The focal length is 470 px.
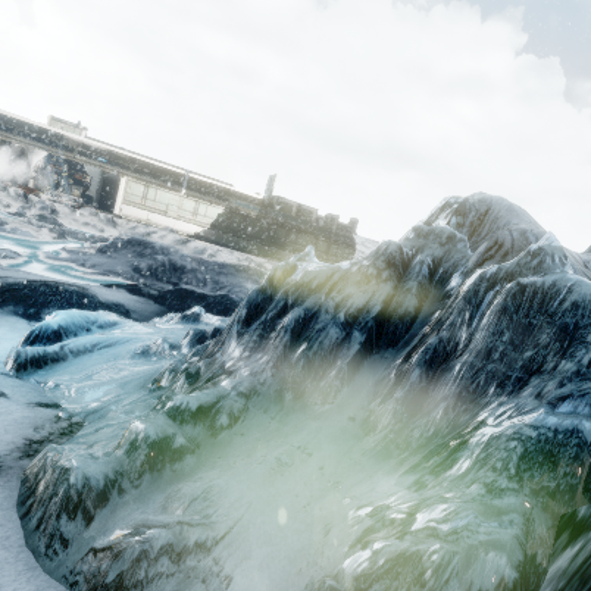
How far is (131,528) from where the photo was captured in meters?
4.33

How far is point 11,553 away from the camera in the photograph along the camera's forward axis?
178 inches

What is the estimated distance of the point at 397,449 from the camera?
4400 mm

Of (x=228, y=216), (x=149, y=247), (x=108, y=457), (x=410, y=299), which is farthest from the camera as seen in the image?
(x=228, y=216)

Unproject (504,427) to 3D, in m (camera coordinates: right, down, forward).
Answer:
(1.67, 1.05, 3.51)

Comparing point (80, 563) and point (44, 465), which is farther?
point (44, 465)

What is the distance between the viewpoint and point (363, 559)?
3360mm

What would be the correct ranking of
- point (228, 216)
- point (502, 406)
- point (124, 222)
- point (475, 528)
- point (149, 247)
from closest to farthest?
point (475, 528)
point (502, 406)
point (149, 247)
point (124, 222)
point (228, 216)

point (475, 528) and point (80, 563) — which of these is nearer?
point (475, 528)

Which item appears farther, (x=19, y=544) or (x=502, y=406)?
(x=19, y=544)

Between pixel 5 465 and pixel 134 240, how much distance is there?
1755 cm

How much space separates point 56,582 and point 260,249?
3453 cm

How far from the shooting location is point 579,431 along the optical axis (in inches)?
124

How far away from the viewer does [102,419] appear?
6788mm

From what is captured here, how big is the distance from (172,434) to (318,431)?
1519 millimetres

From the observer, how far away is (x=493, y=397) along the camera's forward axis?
402 centimetres

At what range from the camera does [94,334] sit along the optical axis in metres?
9.70

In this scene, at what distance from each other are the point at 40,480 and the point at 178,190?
3340 cm

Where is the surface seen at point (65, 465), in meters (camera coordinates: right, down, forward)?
(-2.23, 1.69, 4.77)

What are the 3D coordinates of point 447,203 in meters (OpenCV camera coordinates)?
(2.87, -1.69, 8.66)

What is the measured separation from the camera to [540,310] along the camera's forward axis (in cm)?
415

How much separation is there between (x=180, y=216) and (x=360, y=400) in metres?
33.4

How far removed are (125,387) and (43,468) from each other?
2.42 meters
